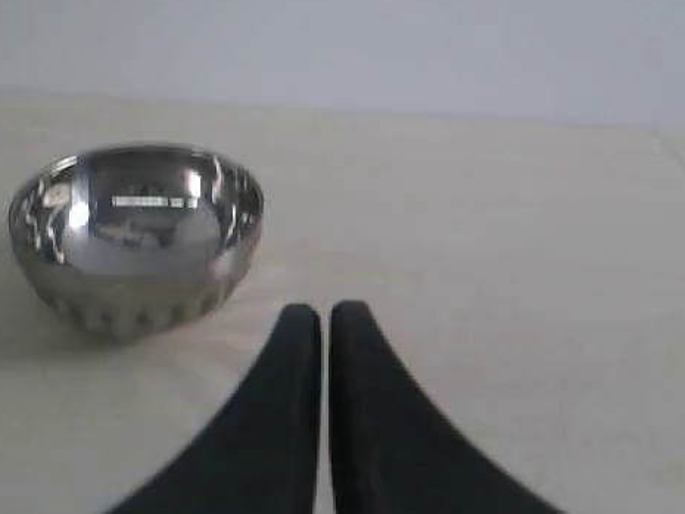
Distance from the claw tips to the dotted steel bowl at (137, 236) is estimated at 14.1 inches.
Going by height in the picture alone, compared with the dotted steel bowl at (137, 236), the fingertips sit lower.
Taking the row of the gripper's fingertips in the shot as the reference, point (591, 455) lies below it.
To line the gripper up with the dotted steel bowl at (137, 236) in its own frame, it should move 4.6 inches to the left and 5.2 inches down.
